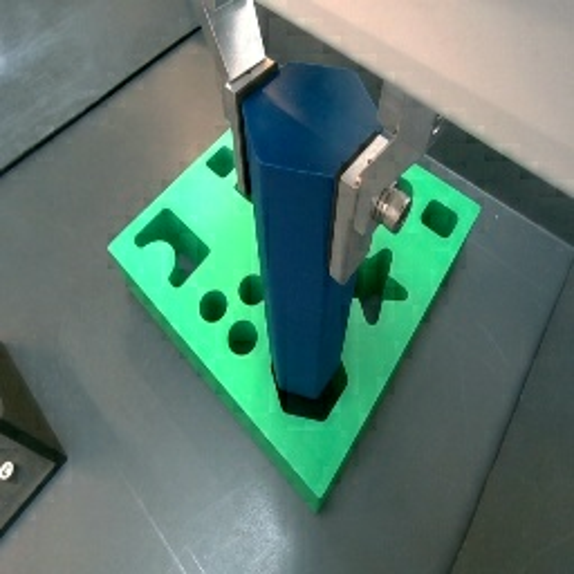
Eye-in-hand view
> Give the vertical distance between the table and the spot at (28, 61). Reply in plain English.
Measured up from the table, the spot at (28, 61) is at 52 millimeters.
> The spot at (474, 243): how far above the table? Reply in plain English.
Relative to the table, the height of the spot at (474, 243) is 0 millimeters.
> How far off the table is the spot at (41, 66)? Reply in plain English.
Relative to the table, the height of the spot at (41, 66) is 45 millimeters.
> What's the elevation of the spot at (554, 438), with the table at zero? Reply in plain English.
The spot at (554, 438) is 31 millimeters above the table.
